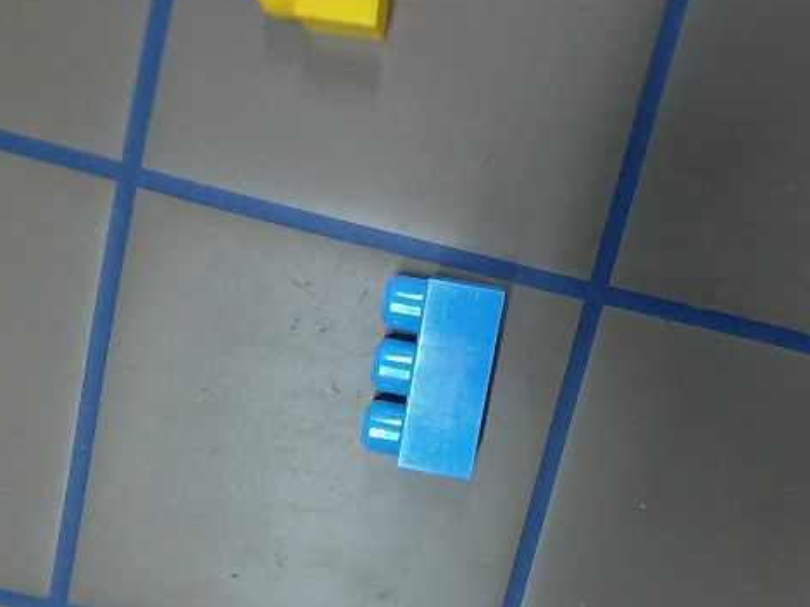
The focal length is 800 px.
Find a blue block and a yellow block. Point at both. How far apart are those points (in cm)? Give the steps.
Blue block: pixel (440, 369), depth ≈ 38.9 cm
Yellow block: pixel (333, 4), depth ≈ 36.9 cm
Offset across the image ≈ 17.5 cm
Depth offset = 38.9 − 36.9 = 2.0 cm
Distance = √(offset across the image² + depth offset²) = √(17.5² + 2.0²) = 17.6 cm
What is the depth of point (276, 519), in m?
0.43
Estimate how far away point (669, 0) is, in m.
0.39
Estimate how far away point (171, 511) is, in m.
0.43
